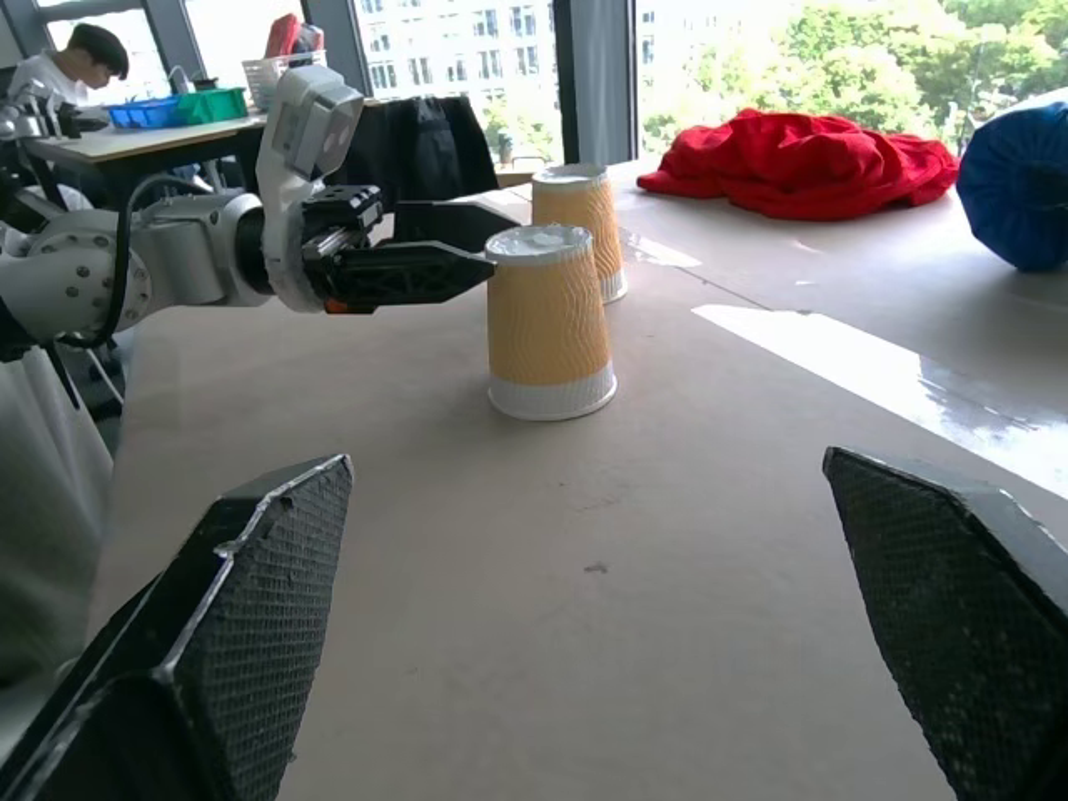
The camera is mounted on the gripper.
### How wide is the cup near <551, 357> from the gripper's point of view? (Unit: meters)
0.060 meters.

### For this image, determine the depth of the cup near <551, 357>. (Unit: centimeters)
33.1 centimeters.

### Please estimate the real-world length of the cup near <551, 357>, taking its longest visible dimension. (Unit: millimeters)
100 millimeters.

